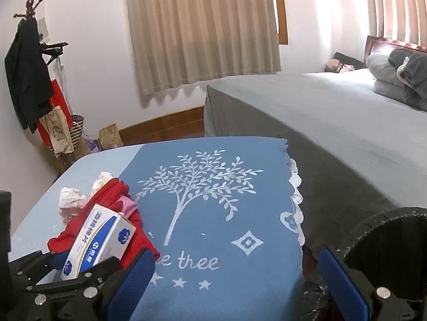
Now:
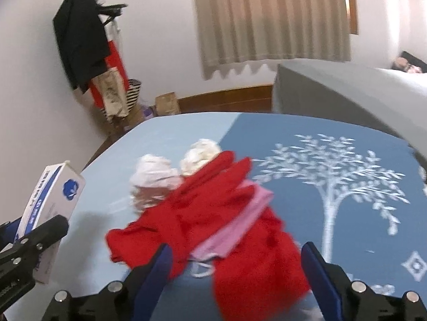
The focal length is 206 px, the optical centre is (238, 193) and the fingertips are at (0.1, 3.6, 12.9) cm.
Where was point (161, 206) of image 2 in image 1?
[76, 220]
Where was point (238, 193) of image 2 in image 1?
[113, 206]
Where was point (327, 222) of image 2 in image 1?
[174, 219]
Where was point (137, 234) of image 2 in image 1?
[65, 239]
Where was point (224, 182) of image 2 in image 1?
[107, 200]
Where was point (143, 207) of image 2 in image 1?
[67, 222]
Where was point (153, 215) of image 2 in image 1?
[72, 226]
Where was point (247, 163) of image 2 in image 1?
[122, 185]
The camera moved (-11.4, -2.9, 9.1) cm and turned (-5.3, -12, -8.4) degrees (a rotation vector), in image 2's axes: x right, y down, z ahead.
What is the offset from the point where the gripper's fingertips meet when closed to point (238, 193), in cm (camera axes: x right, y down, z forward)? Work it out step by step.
Match in image 1: (113, 206)
Lens distortion: too large to triangulate
Depth by eye ≈ 16.9 cm
Right of the camera = (x - centre x) × depth / focal length = (238 - 238) × 16.9 / 206 = 0.0 cm
Down from the camera = (y - centre y) × depth / focal length = (193 - 193) × 16.9 / 206 = 0.0 cm
From the fingertips = (right, down, depth) - fingertips = (0.0, 0.0, 16.9) - (0.1, 3.6, 12.9) = (-0.1, -3.6, 4.0) cm
Between the fingers? no
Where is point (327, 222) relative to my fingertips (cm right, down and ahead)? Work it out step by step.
Match in image 1: (174, 219)
Lens distortion: too large to triangulate
Depth by eye ≈ 18.3 cm
Right of the camera ≈ 8.5 cm
Down from the camera ≈ 2.8 cm
From the fingertips = (right, down, depth) - fingertips = (8.5, 2.8, 18.3) - (0.1, 3.6, 12.9) = (8.4, -0.8, 5.4) cm
Between the fingers? no
